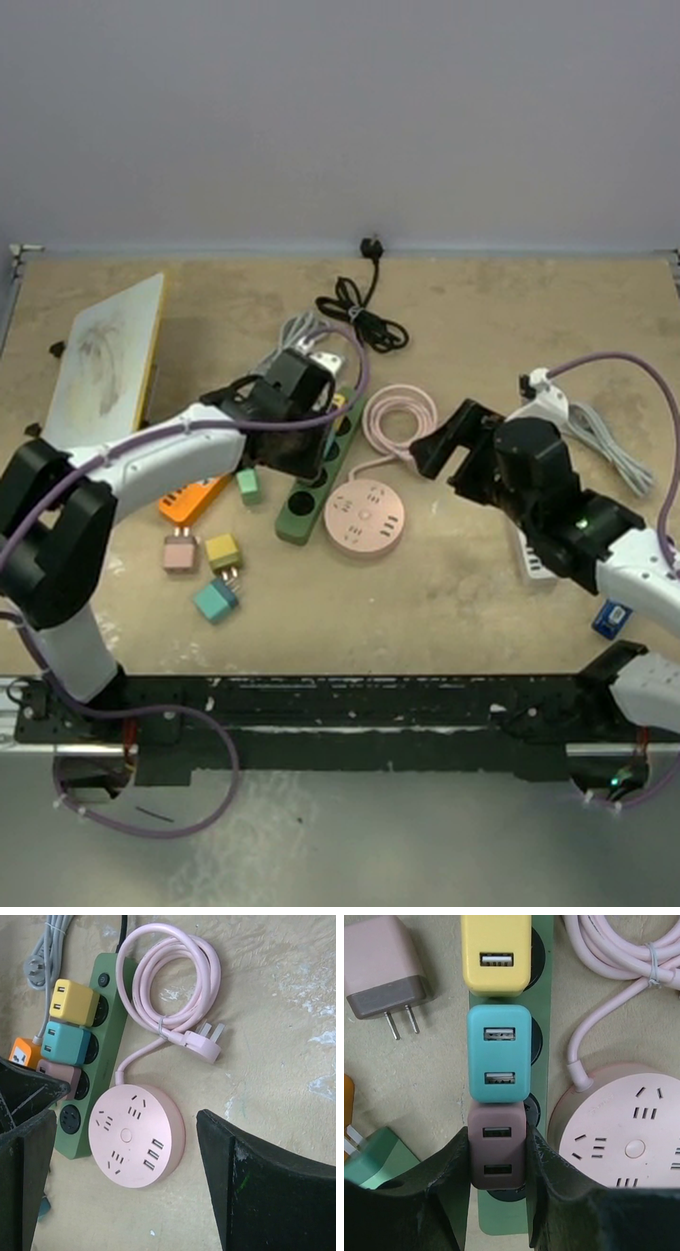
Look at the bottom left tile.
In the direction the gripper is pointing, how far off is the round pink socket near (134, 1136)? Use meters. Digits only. 0.057
